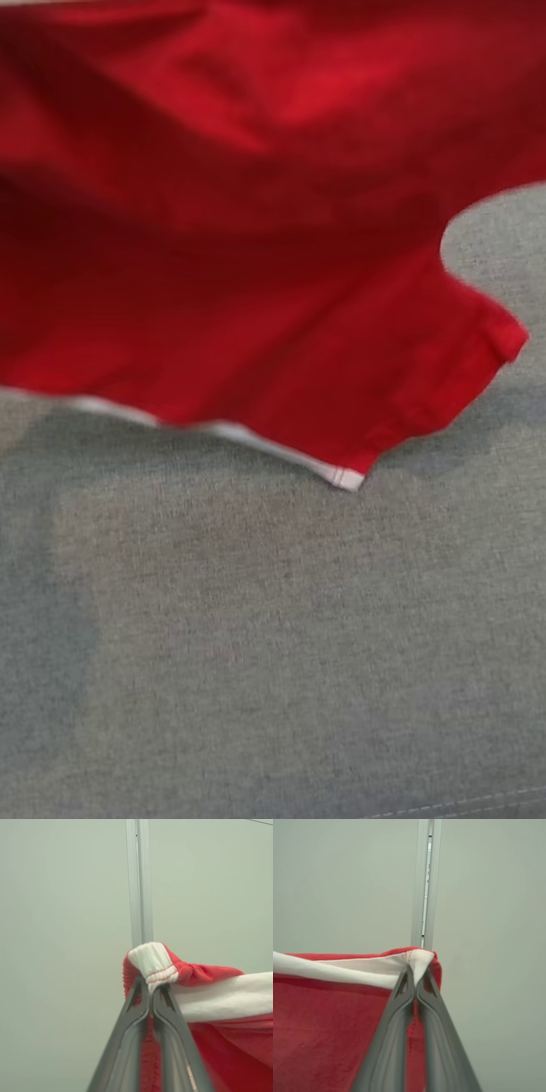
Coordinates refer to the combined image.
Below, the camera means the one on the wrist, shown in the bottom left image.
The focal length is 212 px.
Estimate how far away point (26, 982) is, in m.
0.557
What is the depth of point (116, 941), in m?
0.633
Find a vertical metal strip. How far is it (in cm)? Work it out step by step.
Position in the image: (143, 881)
Opposite edges: (129, 882), (150, 882)
Apparent size = 150 − 129 = 21 px
Real size ≈ 6.8 cm
Distance from the camera = focal length × real size / apparent size = 212 × 6.8 / 21 = 68.6 cm
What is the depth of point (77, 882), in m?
0.592
